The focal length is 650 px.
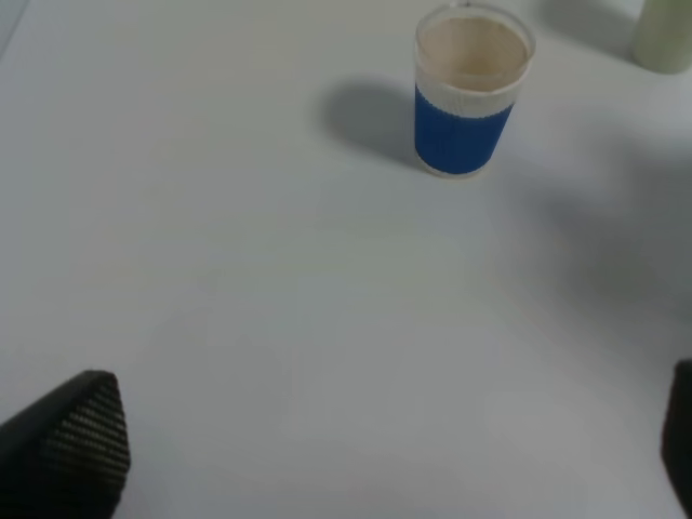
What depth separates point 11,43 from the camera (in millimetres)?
489

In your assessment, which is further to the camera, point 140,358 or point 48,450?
point 140,358

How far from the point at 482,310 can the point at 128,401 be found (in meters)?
0.192

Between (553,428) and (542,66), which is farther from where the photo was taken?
(542,66)

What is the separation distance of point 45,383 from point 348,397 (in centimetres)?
15.2

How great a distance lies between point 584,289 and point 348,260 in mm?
137

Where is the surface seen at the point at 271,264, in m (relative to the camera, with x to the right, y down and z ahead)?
(-0.047, 0.001, 0.382)

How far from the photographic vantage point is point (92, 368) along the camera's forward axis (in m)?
0.339

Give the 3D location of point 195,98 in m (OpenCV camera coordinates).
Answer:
(-0.109, -0.115, 0.460)

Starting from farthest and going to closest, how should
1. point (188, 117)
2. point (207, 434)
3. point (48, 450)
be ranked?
point (188, 117), point (207, 434), point (48, 450)

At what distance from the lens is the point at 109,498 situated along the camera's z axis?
3.37 inches

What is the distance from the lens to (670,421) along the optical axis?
0.097 meters

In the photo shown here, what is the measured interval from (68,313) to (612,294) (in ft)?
0.992

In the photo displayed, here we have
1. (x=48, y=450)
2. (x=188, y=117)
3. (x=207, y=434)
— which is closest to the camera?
(x=48, y=450)

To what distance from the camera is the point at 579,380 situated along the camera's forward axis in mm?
344

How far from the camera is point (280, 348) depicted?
1.144ft

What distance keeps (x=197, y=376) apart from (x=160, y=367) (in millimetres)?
20

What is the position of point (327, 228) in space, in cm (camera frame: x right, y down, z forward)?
(-1.5, -2.1, 39.8)

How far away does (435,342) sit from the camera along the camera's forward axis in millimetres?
354

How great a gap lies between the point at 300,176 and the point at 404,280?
0.102 meters

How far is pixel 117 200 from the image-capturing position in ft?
1.332

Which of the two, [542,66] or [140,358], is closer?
[140,358]

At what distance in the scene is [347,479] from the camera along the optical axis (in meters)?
0.307
